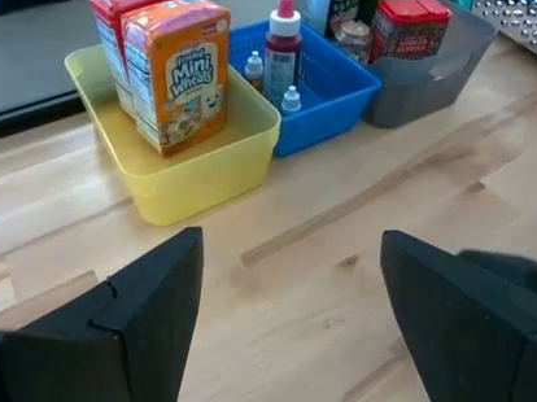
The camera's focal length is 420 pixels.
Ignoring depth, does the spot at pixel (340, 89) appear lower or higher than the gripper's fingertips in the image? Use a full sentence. The spot at pixel (340, 89) is higher in the image.
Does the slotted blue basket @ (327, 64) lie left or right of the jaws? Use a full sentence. For alignment with the slotted blue basket @ (327, 64), the direction of travel is right.
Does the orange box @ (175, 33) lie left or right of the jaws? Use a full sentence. For alignment with the orange box @ (175, 33), the direction of travel is left.
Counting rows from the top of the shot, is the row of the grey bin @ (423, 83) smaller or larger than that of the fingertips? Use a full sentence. The row number is smaller for the grey bin @ (423, 83).
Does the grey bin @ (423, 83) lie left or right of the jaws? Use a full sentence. For alignment with the grey bin @ (423, 83), the direction of travel is right.
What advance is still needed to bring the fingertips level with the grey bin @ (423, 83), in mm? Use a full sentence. The axial distance from the jaws to the grey bin @ (423, 83) is 291 mm.
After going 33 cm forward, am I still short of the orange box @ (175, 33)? no
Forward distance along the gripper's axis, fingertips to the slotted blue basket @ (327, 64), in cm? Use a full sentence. Ignoring sideways offset, the slotted blue basket @ (327, 64) is ahead of the fingertips along the tool axis by 33.7 cm.
